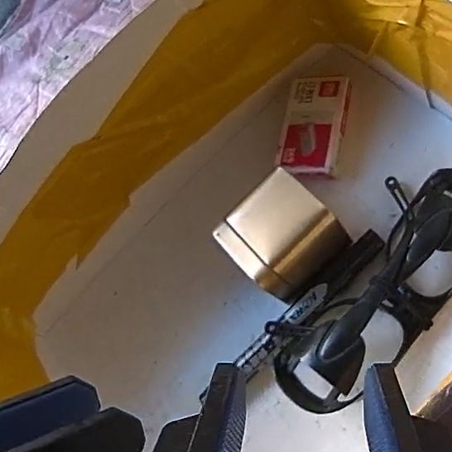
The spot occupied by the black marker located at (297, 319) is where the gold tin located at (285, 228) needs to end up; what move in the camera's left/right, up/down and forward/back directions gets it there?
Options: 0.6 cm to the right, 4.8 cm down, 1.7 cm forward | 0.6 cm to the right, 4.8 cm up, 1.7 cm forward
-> 0.6 cm to the right, 4.8 cm down, 1.7 cm forward
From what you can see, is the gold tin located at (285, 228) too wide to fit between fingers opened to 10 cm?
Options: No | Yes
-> No
